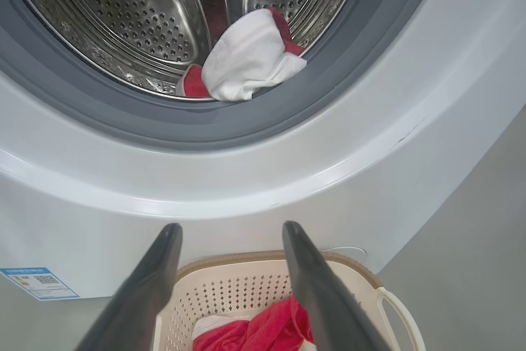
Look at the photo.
Q: To pick up the white garment @ [249, 65], how wide is it across (cm)?
A: approximately 6.6 centimeters
Q: What would the white garment @ [249, 65] measure tip to tip (cm)?
A: approximately 9.2 centimeters
Q: Not the pixel distance, the real one: how far is the basket @ [230, 285] from the white garment @ [249, 65] (cm)?
A: approximately 30.9 centimeters
Q: Camera distance of the white garment @ [249, 65] (cm)?
A: approximately 26.3 centimeters
